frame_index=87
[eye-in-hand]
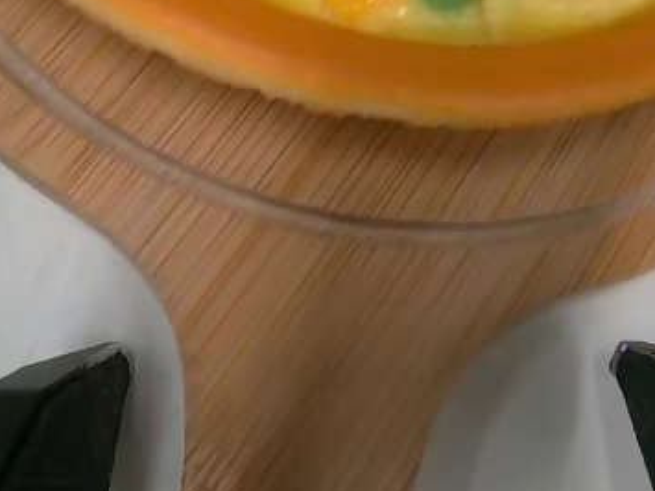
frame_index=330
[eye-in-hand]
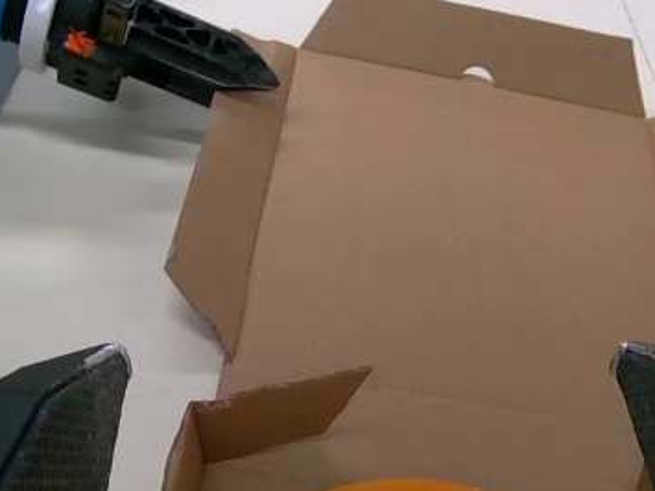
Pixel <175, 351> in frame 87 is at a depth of 0.10 m.
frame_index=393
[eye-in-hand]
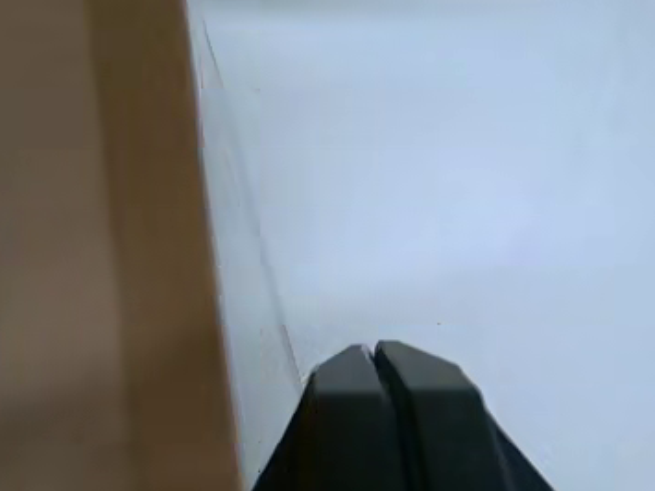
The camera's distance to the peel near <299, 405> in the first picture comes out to 0.10 m.
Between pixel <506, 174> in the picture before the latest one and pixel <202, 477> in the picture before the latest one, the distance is 0.23 m.
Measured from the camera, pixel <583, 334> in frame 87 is 0.11 m away.
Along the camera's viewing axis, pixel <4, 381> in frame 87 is 0.08 m out.
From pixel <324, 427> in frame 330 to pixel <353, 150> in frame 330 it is 0.16 m.
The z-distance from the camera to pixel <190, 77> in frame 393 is 0.18 m.
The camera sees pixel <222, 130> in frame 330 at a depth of 0.34 m.
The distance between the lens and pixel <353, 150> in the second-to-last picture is 0.38 m.
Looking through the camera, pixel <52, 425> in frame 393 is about 0.17 m away.
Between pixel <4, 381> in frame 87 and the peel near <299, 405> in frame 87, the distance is 0.04 m.
